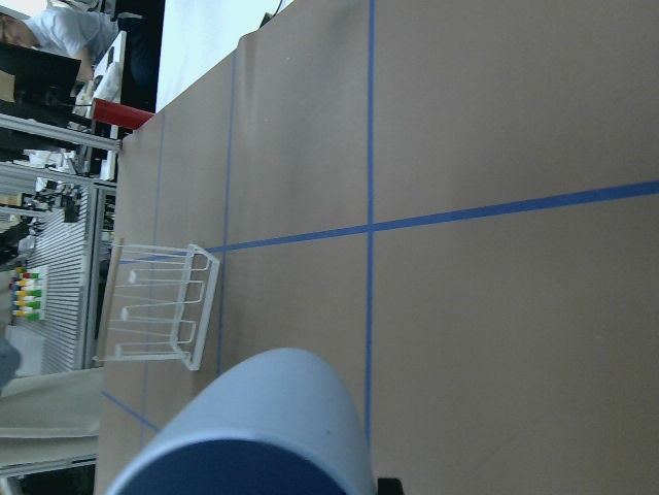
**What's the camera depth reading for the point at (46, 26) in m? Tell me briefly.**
2.48 meters.

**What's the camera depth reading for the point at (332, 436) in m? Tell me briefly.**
0.12 meters.

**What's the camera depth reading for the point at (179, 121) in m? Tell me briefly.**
1.16 meters.

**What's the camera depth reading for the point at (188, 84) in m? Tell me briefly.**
1.42 meters.

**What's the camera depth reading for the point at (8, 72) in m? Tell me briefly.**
2.00 meters.

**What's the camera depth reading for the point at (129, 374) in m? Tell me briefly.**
1.28 meters.

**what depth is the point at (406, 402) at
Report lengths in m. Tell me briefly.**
Maybe 0.51 meters.

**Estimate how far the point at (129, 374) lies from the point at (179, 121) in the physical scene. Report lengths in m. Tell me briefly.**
Estimated: 0.68 meters.

